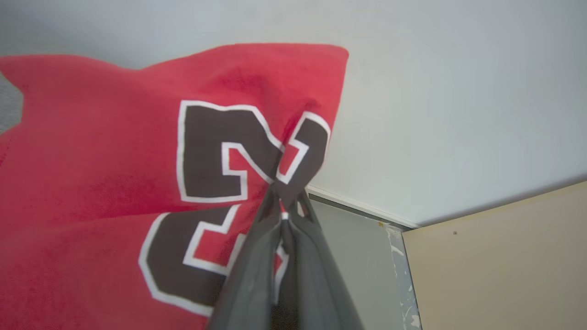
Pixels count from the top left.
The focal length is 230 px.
**What's the straight distance from the spot at (x=367, y=12) over to the white wall near (x=458, y=92)? Answer in centimeters. Just the number.**
22.6

**So how far away from us is the white wall near (x=458, y=92) in this picture? Answer in centimeters. Just the number.**
39.6

**I need the actual distance from the spot at (x=364, y=33) to the spot at (x=385, y=114), not the on-screen one. Answer in centimeters. Just the number.**
15.8

**Along the viewing direction, how far away is the spot at (x=128, y=45)? Answer in centimeters. Just the number.**
34.4

**distance camera the spot at (x=367, y=12)
Answer in centimeters. Just the number.**
30.9

**Give the depth of the spot at (x=117, y=15) relative to the camera. Answer in centimeters. Just the number.**
31.1

